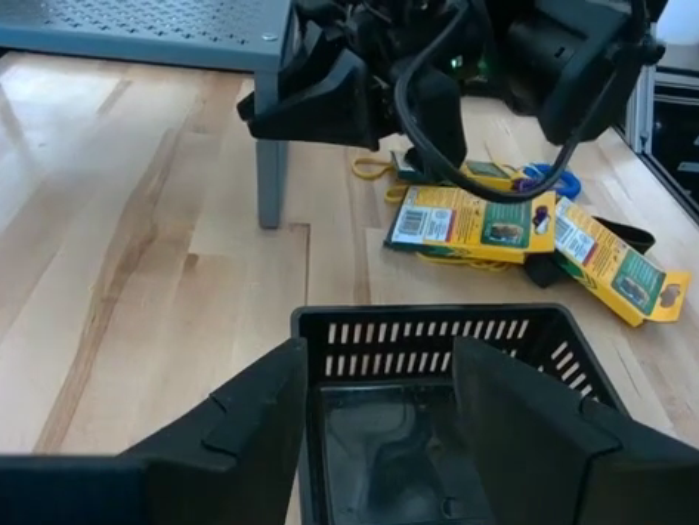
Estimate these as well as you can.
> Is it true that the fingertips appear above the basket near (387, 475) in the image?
Yes.
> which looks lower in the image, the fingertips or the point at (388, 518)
The point at (388, 518) is lower in the image.
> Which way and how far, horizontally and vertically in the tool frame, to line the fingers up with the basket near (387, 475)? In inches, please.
The gripper should go 0.5 inches to the right and 4.9 inches down.
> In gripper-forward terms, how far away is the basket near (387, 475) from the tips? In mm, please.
96 millimetres or so.
